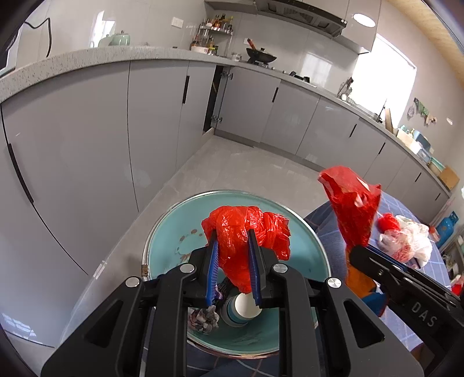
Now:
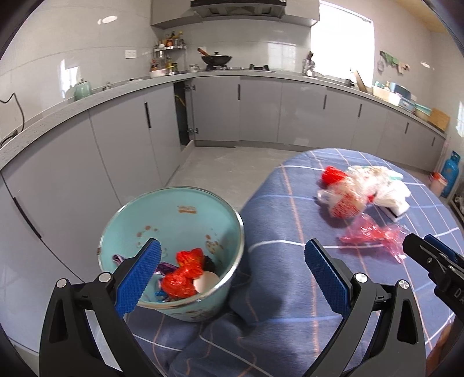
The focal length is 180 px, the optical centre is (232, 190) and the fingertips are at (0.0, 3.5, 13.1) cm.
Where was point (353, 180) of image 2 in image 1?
[410, 233]
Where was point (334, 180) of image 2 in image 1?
[391, 227]
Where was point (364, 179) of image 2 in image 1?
[416, 234]
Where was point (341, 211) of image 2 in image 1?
[398, 258]
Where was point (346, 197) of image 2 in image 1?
[405, 248]
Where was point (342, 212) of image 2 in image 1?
[398, 259]
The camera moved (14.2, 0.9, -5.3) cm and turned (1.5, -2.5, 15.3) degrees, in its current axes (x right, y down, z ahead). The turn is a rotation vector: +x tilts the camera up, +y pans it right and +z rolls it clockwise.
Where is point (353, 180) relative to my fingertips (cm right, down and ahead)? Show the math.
Match in image 1: (410, 233)
Lens distortion: too large to triangulate
Depth by eye ≈ 21.7 cm
Right of the camera ≈ 17.5 cm
Down from the camera ≈ -1.5 cm
Offset = (right, down, depth) − fingertips = (17.5, -1.5, 21.7) − (0.0, 3.5, 13.1) = (17.5, -5.0, 8.6) cm
If I closed now, would that point be between the fingertips? no
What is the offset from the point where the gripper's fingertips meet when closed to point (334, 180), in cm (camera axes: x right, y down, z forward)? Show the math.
Match in image 1: (391, 227)
Lens distortion: too large to triangulate
Depth by eye ≈ 27.2 cm
Right of the camera ≈ 17.5 cm
Down from the camera ≈ -1.8 cm
Offset = (right, down, depth) − fingertips = (17.5, -1.8, 27.2) − (0.0, 3.5, 13.1) = (17.5, -5.3, 14.1) cm
If I closed now, would that point be between the fingertips? no
